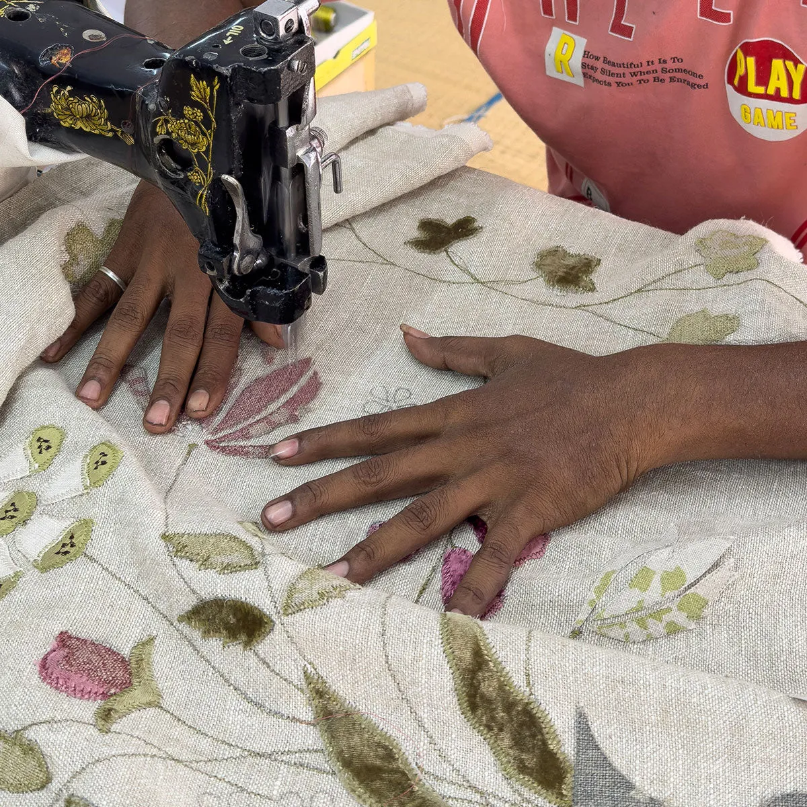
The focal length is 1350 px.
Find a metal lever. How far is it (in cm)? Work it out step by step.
Pixel: (242, 231)
Edges: (233, 177), (249, 272)
Size in the image = √((249 - 233)² + (272 - 177)²) = 96 px
True size ≈ 4.8 cm
Depth = focal length × true size / size in the image = 1350 × 4.8 / 96 = 67.5 cm
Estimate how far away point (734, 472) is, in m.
0.721
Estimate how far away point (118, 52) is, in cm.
68.5
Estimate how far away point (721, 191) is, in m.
0.926
